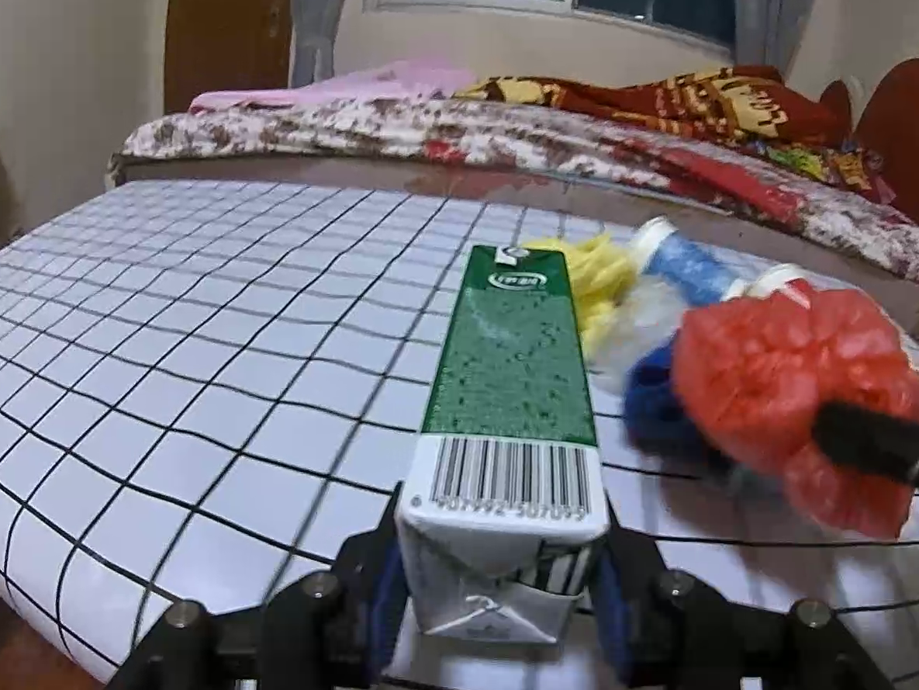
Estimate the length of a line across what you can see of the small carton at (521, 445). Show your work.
Actual size ≈ 3.6 cm
Endpoints: (420, 435), (598, 454)
Size in pixels = √((598 − 420)² + (454 − 435)²) = 179 px
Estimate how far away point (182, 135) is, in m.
0.578
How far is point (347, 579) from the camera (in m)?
0.081
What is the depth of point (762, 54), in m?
1.442
